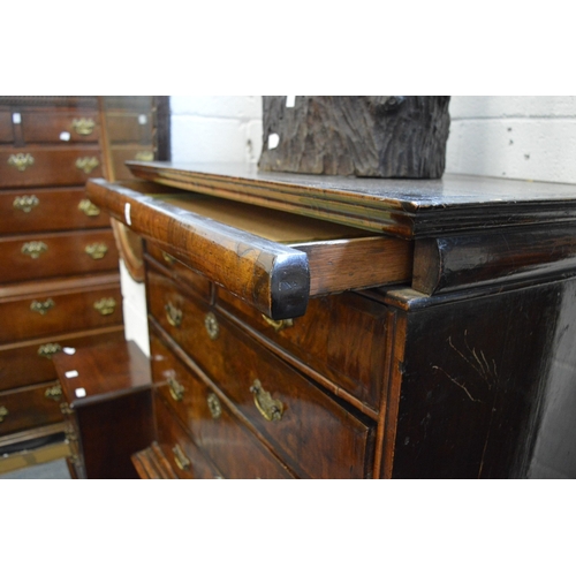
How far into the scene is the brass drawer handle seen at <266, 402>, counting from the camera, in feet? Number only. 5.0
